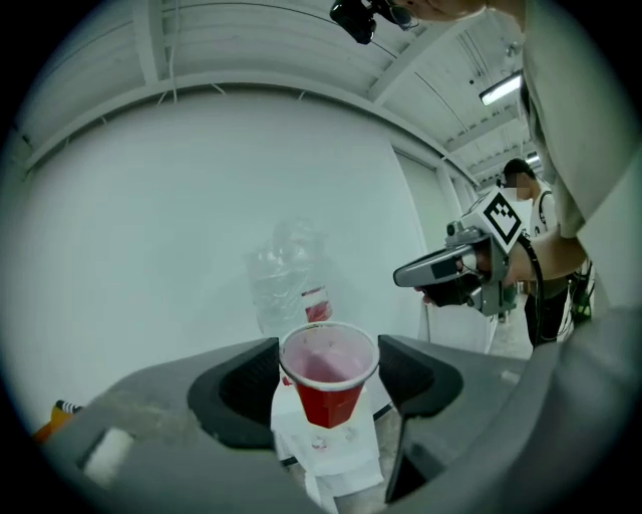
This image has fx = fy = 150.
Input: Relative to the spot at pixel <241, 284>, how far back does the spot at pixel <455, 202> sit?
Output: 52.6 inches
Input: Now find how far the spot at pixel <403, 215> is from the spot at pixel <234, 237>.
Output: 51.2 inches
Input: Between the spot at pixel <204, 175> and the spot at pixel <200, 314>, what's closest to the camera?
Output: the spot at pixel <200, 314>
